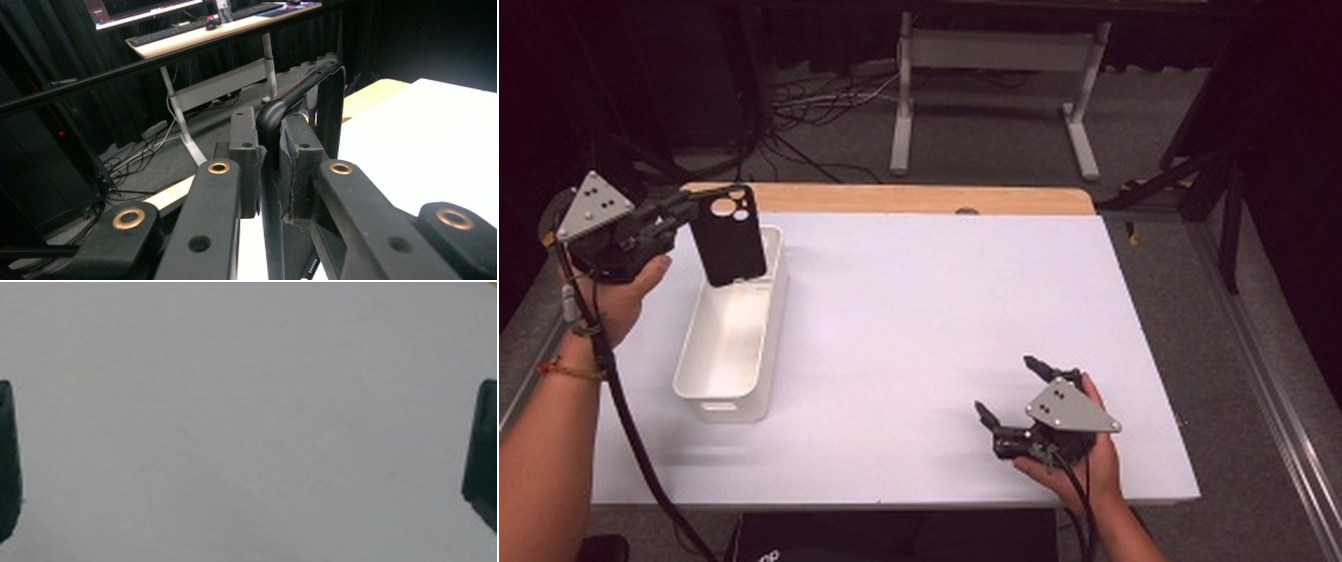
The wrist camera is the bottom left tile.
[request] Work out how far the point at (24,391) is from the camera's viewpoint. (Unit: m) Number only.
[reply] 0.200
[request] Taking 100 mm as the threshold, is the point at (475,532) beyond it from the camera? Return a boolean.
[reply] True
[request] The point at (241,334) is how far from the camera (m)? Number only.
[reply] 0.274
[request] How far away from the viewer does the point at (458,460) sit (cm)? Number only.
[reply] 25.4
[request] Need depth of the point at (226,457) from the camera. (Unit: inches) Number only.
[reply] 8.3
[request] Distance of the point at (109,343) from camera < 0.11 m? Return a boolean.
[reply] False
